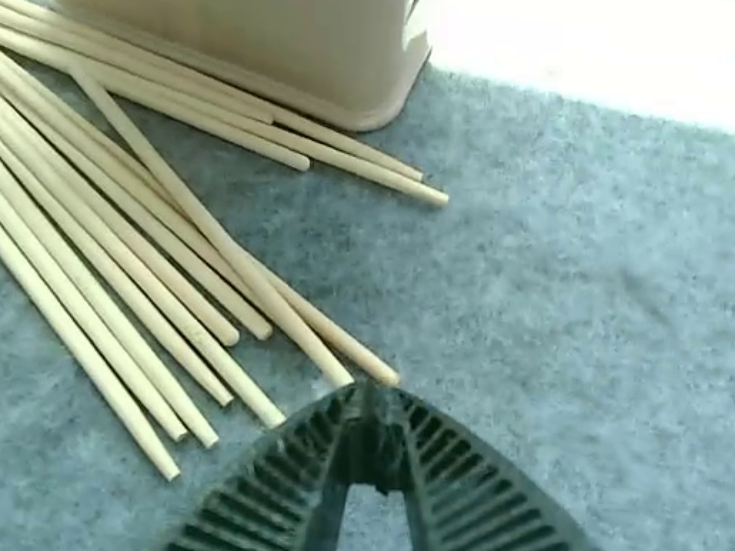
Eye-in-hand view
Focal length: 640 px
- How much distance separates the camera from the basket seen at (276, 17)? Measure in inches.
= 8.6
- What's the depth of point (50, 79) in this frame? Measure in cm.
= 24.4
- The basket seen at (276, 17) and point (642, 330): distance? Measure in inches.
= 6.6
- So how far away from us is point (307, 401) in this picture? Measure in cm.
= 20.1
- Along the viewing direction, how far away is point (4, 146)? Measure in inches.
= 8.9
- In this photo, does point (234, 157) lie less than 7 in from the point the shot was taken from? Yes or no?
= No
